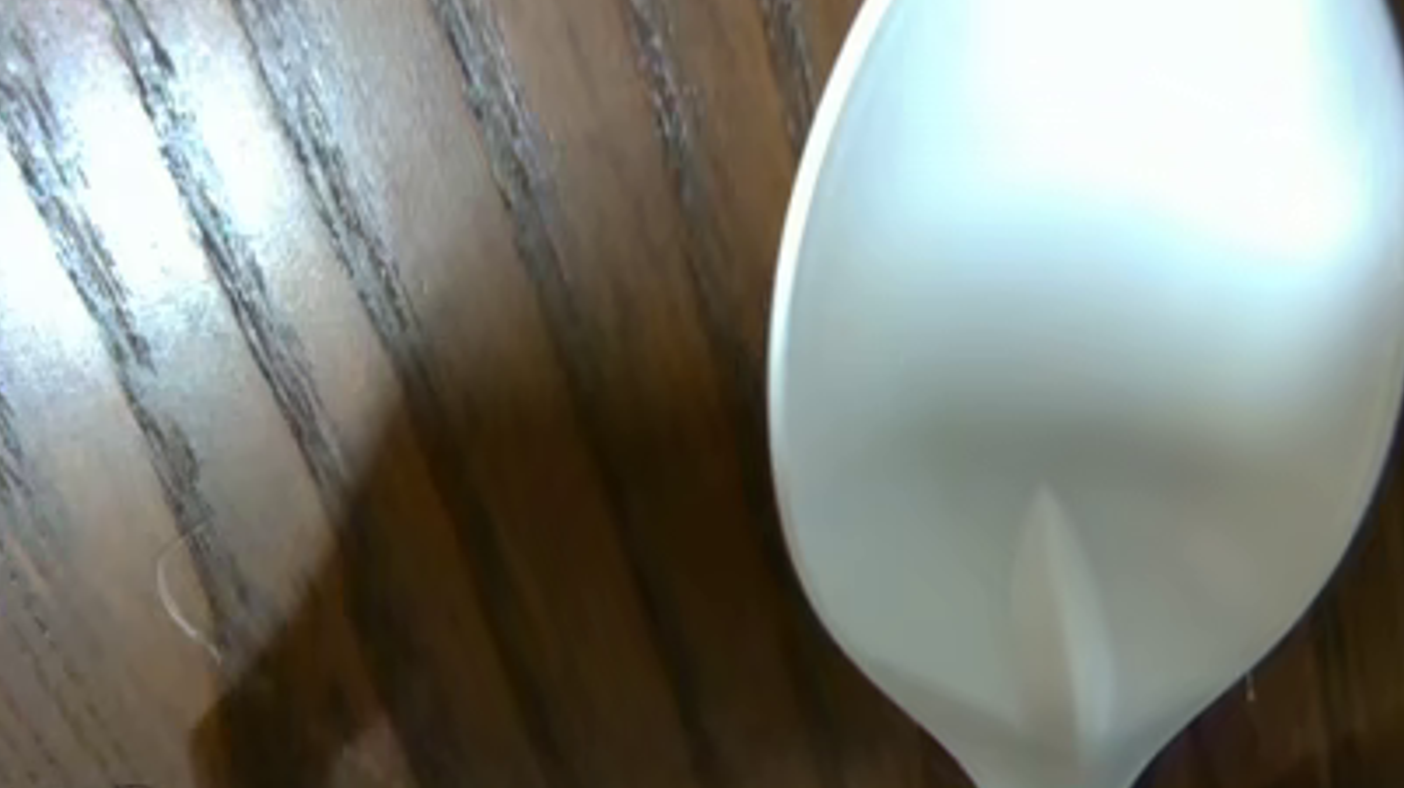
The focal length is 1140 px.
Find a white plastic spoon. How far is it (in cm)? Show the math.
Pixel: (1094, 302)
Edges: (775, 462), (1381, 462)
Span in pixels = 1381 - 775 = 606 px
Actual span ~ 4.0 cm
Distance from the camera = focal length * actual span / span in pixels = 1140 * 4.0 / 606 = 7.5 cm
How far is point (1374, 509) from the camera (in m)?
0.083
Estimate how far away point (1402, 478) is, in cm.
8.2
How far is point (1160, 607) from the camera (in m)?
0.080
